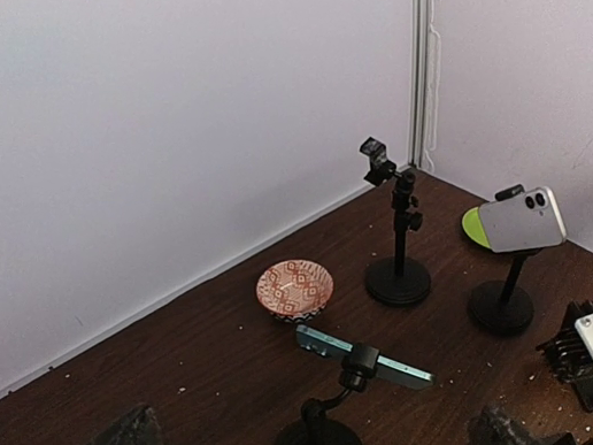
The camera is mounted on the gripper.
<question>Measured from the camera, is the silver phone at column 520, row 222 farther than the green bowl at column 469, row 227? Return a boolean.</question>
<answer>false</answer>
<question>Measured from the camera, is pixel column 524, row 7 farther than pixel column 455, row 71? Return a boolean.</question>
<answer>false</answer>
<question>Measured from the camera, is pixel column 231, row 46 farther than pixel column 83, row 127? Return a boolean.</question>
<answer>true</answer>
